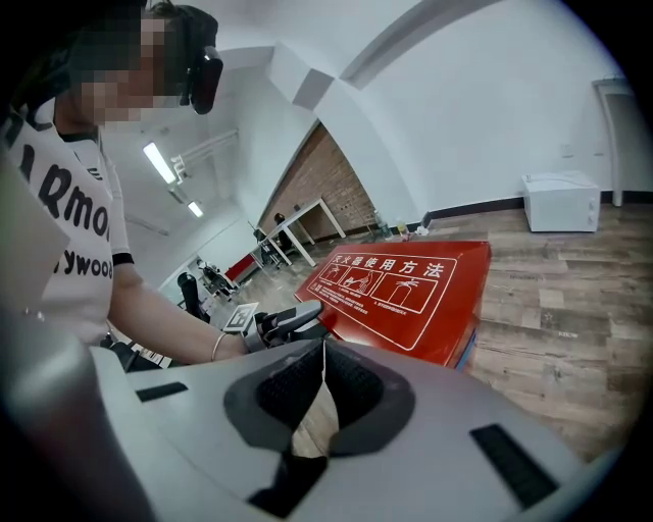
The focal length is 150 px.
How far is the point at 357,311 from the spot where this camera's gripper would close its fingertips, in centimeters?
11.9

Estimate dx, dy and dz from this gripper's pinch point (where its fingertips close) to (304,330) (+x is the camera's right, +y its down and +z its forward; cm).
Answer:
(-2.6, 5.8, 12.7)

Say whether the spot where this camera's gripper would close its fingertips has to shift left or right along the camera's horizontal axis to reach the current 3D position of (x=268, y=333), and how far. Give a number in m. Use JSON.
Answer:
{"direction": "left", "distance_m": 0.081}

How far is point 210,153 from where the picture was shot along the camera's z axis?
209.9cm

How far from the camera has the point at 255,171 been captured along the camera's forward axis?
266.1 centimetres

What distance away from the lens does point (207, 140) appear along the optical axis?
180.1 cm

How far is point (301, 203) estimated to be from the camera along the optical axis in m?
2.635

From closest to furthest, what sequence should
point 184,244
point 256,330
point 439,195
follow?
point 256,330 < point 439,195 < point 184,244

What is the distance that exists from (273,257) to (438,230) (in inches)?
129.77

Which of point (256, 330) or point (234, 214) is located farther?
point (234, 214)

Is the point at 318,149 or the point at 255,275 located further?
the point at 255,275

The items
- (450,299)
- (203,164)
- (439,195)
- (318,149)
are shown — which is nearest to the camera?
(450,299)

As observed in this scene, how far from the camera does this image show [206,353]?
18.9 cm

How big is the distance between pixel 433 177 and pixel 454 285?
1.353 meters

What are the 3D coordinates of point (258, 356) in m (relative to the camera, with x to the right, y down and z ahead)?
(-0.038, 0.054, 0.076)

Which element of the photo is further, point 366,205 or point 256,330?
point 366,205

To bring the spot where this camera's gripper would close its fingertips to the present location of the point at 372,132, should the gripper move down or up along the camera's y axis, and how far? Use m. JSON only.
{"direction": "up", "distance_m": 1.049}

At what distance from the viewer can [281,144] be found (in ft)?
5.702

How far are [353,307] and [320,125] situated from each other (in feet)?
6.236

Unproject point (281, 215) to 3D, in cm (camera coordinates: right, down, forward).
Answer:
(-93.4, -98.6, 311.4)

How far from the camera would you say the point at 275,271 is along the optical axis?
3269 millimetres

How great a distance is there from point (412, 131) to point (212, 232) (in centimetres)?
613.3

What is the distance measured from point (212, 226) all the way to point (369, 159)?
5.758 metres

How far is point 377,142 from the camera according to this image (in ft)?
3.223

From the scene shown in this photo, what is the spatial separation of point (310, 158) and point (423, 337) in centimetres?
220.1

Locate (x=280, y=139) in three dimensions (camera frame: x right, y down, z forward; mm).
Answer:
(-598, -1633, 1678)

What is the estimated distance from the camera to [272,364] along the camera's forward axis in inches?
2.73
